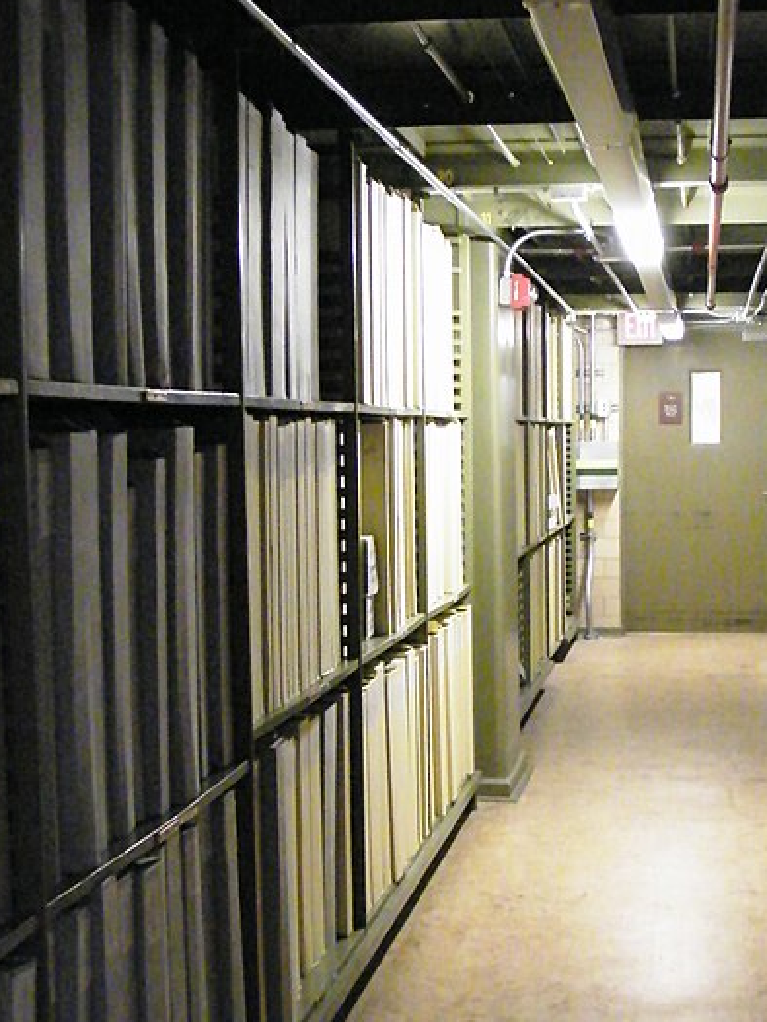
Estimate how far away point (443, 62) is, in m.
3.447
